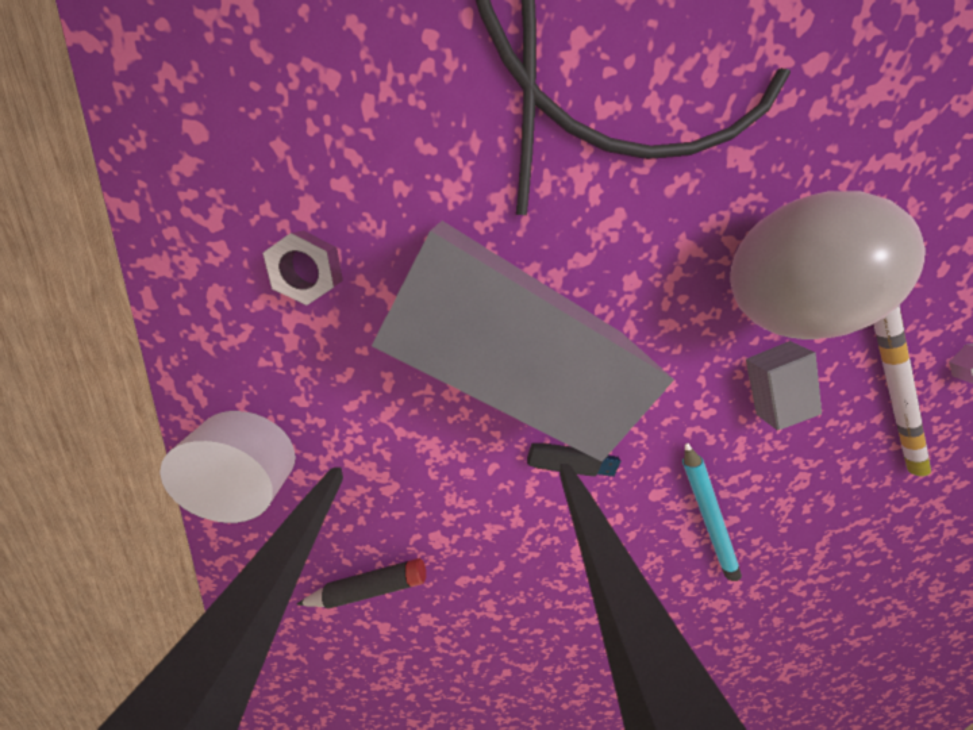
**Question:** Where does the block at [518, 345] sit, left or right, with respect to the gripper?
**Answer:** Right, as far as I can tell.

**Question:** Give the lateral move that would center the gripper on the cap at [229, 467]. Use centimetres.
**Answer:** Around 11.2cm to the left.

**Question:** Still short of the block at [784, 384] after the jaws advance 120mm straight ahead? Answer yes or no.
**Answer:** no

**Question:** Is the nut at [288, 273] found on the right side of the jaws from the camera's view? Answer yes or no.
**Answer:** no

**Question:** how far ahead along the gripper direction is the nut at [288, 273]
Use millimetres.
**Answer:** It's 67mm.

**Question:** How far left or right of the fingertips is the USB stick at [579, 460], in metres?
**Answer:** 0.066m to the right to line up with the USB stick at [579, 460].

